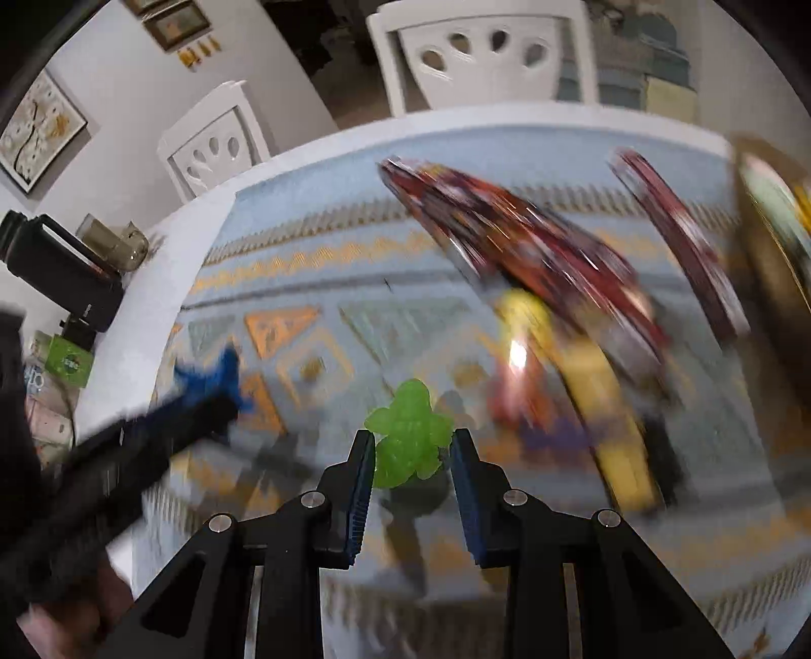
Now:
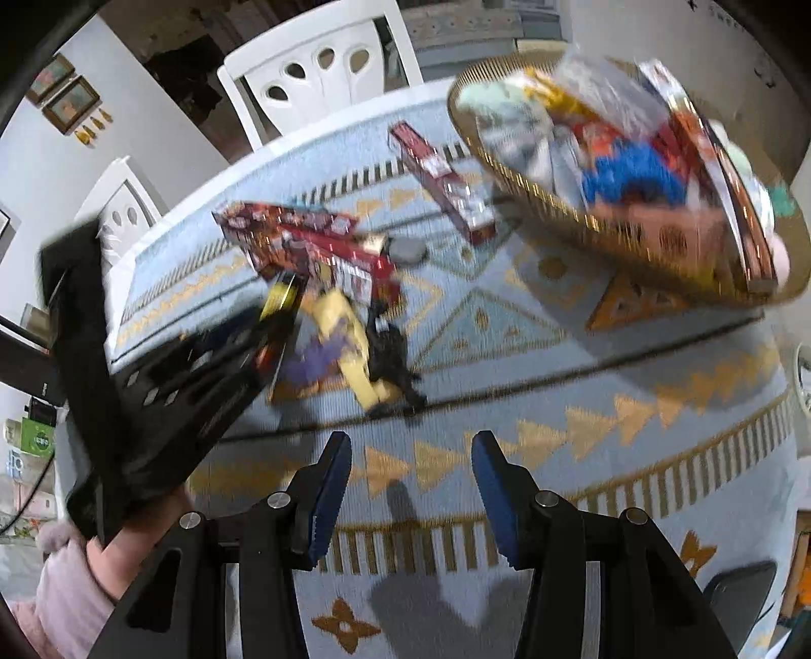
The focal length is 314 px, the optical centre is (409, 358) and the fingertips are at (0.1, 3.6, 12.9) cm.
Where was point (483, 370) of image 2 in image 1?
[717, 483]
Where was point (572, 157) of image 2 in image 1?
out of view
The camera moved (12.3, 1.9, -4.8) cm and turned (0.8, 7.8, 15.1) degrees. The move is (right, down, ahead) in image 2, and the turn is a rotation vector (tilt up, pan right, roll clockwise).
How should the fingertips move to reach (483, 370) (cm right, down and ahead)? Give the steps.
Match in image 1: (717, 483)
Lens distortion: too large to triangulate
Depth by eye: about 16.3 cm
Right of the camera = (x - centre x) * depth / focal length = (483 - 409) * 16.3 / 314 = 3.8 cm
Down from the camera = (y - centre y) * depth / focal length = (370 - 358) * 16.3 / 314 = 0.6 cm
From the fingertips = (right, down, depth) - fingertips = (3.8, 0.6, 16.3) - (0.1, 3.6, 12.9) = (3.7, -3.0, 3.4) cm
Between the fingers? no
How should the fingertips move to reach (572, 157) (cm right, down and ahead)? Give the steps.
Match in image 1: out of view, so can't triangulate
Depth by eye: about 12.3 cm
Right of the camera: about 8.5 cm
Down from the camera: about -10.5 cm
From the fingertips = (right, down, depth) - fingertips = (8.5, -10.5, 12.3) - (0.1, 3.6, 12.9) = (8.4, -14.1, -0.6) cm
Between the fingers? no
